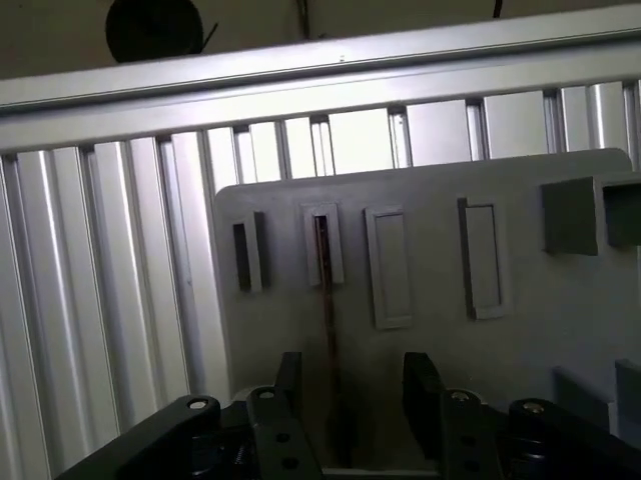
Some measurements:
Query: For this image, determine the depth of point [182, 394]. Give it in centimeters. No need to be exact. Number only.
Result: 21
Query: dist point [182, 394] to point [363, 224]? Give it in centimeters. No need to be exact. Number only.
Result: 13
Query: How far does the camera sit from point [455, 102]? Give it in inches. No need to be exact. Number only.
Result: 8
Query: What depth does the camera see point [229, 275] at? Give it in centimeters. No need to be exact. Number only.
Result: 19
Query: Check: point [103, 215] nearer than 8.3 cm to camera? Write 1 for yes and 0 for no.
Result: 0
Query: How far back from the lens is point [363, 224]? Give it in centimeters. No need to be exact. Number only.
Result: 19
